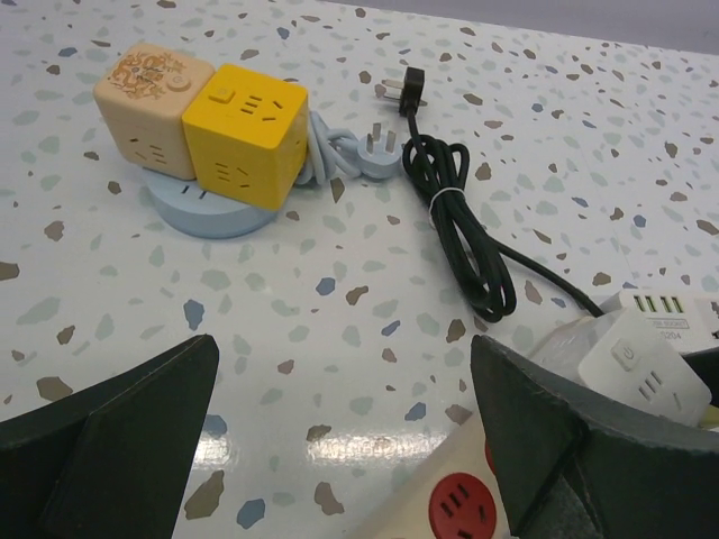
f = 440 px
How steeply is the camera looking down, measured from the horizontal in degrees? 57
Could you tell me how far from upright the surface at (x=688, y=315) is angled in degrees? 89
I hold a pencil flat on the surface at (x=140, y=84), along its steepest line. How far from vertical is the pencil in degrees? 86
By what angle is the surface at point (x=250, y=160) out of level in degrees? 89
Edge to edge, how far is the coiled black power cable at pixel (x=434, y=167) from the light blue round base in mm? 107
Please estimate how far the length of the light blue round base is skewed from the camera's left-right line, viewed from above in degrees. 10
